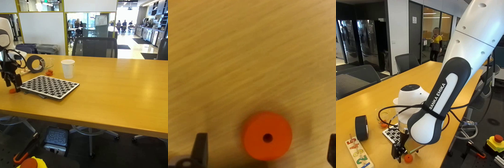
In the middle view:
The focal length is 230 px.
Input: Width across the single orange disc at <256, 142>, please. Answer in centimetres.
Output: 3.8 centimetres
